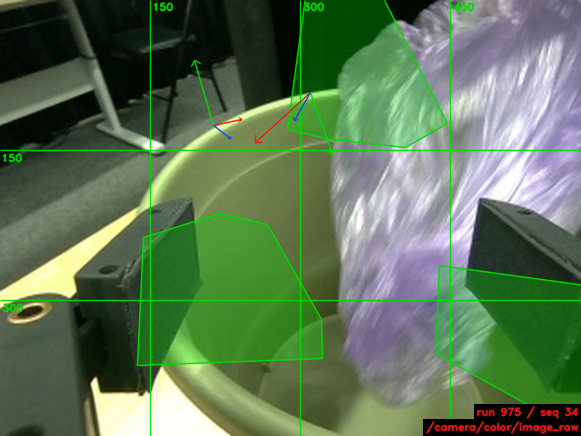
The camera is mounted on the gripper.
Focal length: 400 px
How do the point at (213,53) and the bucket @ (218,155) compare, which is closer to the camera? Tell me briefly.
The bucket @ (218,155).
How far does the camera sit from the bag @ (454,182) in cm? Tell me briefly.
Roughly 17.0 cm.
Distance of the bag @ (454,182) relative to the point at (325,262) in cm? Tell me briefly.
Close to 14.9 cm.
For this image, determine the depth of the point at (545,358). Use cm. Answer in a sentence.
That's 7.5 cm.
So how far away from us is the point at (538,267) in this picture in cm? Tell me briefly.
Depth: 7.6 cm.
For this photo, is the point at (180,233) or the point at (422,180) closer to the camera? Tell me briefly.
The point at (180,233), by the look of it.
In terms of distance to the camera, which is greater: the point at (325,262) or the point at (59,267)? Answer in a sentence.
It would be the point at (59,267).
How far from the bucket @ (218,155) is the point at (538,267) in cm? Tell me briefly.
16.7 cm
